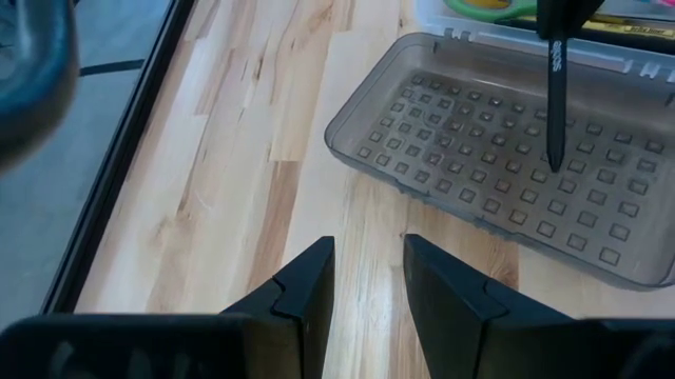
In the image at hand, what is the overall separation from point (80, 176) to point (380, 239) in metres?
2.00

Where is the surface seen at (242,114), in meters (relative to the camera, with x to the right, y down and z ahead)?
(-0.103, -0.083, 0.360)

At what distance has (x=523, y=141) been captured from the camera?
9.85 inches

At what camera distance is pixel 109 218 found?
0.37 metres

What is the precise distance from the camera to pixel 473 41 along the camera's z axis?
10.88 inches

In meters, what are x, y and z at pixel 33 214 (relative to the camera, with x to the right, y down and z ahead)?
(-1.590, 0.110, 1.750)

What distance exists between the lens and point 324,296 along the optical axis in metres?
0.08

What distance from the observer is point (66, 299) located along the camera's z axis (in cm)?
33.5

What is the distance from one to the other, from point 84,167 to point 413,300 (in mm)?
2129

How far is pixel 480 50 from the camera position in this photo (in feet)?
0.91

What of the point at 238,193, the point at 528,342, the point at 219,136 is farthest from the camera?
the point at 219,136

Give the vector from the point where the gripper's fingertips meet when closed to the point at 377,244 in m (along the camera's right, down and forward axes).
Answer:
(0.018, 0.020, 0.150)

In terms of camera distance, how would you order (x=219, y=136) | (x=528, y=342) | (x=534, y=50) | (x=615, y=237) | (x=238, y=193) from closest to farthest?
1. (x=528, y=342)
2. (x=615, y=237)
3. (x=534, y=50)
4. (x=238, y=193)
5. (x=219, y=136)

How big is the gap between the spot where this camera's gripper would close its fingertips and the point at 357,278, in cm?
15.3

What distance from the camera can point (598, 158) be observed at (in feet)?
0.75

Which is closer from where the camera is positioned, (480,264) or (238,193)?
(480,264)

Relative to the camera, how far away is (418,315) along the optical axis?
9.2 cm

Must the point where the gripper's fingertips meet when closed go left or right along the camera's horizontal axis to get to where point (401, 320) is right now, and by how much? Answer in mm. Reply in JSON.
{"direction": "right", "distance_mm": 32}

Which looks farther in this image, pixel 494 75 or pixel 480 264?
pixel 494 75

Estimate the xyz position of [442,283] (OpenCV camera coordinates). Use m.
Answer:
(0.022, 0.020, 0.075)

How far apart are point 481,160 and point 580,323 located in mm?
234

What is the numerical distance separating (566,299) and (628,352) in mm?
209

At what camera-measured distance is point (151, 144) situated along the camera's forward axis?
39.2 centimetres

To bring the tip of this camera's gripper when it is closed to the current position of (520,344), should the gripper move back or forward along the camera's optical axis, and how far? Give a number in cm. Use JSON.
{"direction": "back", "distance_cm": 6.1}

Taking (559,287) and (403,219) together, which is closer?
(559,287)

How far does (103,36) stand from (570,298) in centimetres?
284.9

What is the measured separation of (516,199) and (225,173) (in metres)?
0.26
